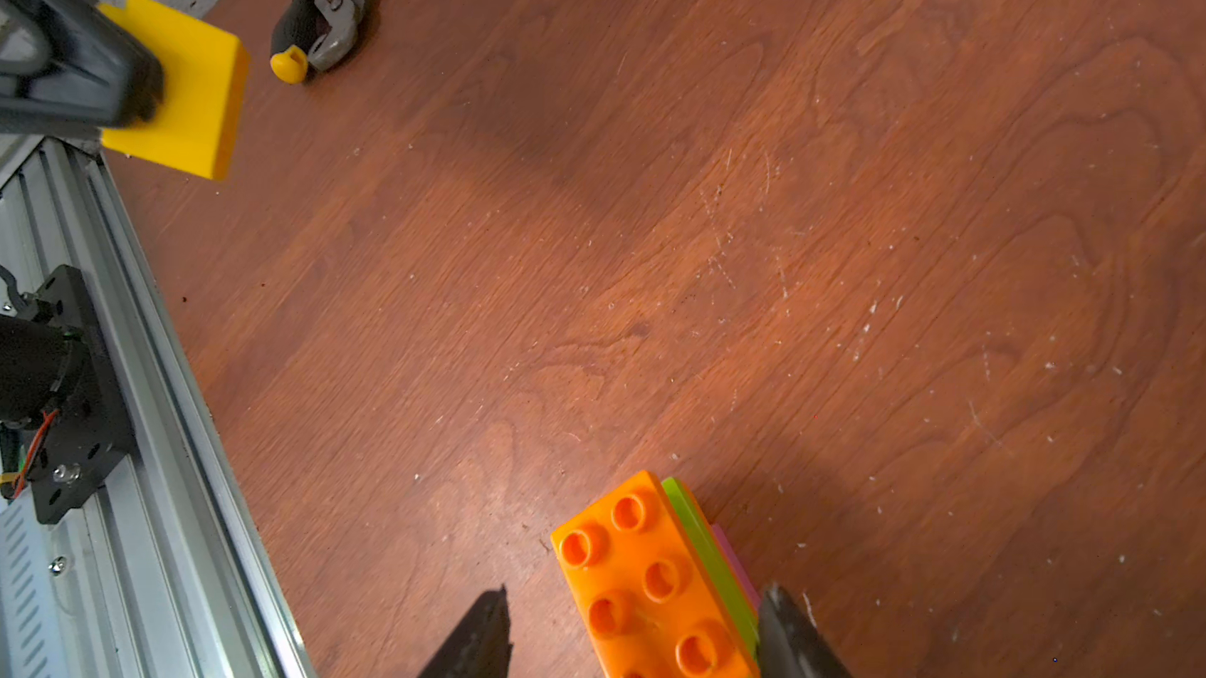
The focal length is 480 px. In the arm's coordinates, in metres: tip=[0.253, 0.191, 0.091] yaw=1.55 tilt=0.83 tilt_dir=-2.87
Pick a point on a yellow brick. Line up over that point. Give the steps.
Yellow brick: at (174, 85)
Where the gripper would land: (655, 609)
Error right in the picture ≈ -0.128 m
Error up in the picture ≈ 0.125 m
Picture right, in the arm's axes = (cos(yaw), sin(yaw)) = (cos(1.55), sin(1.55)) = (0.021, 1.000)
Picture up, in the arm's axes = (-sin(yaw), cos(yaw)) = (-1.000, 0.021)
Move = error right · picture right + error up · picture up = -0.128 · (0.021, 1.000) + 0.125 · (-1.000, 0.021) = (-0.128, -0.125) m
New position = tip + move = (0.253, 0.191) + (-0.128, -0.125) = (0.125, 0.066) m
Distance to move = √((-0.128)² + (-0.125)²) = 0.179 m
Lined up before the move (within 0.02 m)? 0.179 ≥ 0.02, so no
